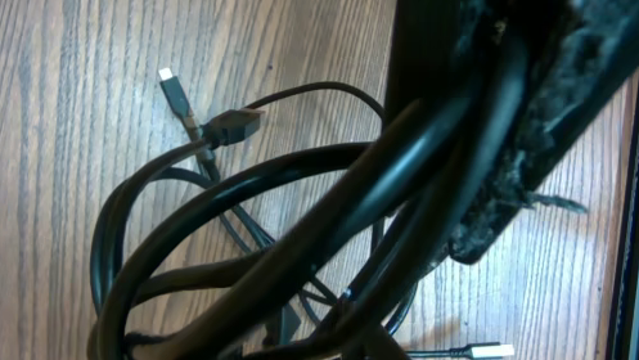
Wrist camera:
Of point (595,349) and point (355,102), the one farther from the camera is point (595,349).
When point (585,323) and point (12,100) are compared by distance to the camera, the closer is point (12,100).
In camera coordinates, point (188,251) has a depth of 29 cm.
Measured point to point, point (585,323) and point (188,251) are 33 cm apart.
